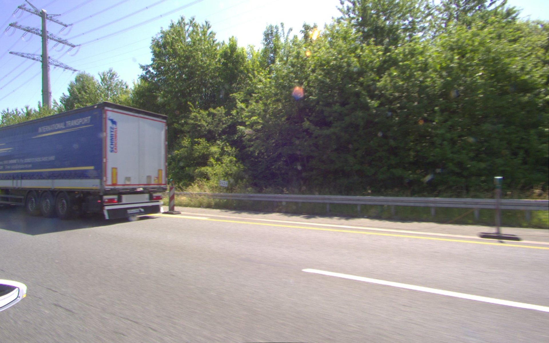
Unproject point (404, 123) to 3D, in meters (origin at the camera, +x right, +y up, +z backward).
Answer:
(5.85, 2.30, -12.63)

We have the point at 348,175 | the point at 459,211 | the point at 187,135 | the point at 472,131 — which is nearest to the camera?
the point at 459,211

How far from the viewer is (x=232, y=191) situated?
57.3 ft

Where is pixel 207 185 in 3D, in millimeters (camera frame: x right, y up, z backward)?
(-4202, -536, -17580)

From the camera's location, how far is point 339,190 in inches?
630

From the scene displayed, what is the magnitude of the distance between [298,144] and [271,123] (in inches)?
139

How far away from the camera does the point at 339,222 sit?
9775 millimetres

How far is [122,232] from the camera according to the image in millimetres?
8180

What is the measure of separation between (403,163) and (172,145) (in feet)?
36.2

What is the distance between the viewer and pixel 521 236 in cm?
733

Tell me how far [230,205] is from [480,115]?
1191cm

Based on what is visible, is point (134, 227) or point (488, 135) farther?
point (488, 135)

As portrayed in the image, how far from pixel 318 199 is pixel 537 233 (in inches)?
279

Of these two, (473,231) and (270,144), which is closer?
(473,231)

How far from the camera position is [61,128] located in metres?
10.9

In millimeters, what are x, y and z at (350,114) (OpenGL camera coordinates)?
(3962, 3152, -14793)

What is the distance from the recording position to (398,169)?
43.3 ft

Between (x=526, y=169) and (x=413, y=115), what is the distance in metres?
5.78

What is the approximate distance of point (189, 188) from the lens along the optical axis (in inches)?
686

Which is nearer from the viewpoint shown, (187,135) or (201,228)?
(201,228)

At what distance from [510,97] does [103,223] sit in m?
15.9

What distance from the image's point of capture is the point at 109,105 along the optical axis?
9245 millimetres

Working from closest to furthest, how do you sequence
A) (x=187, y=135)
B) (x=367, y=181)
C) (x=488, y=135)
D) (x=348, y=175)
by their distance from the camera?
1. (x=488, y=135)
2. (x=367, y=181)
3. (x=348, y=175)
4. (x=187, y=135)
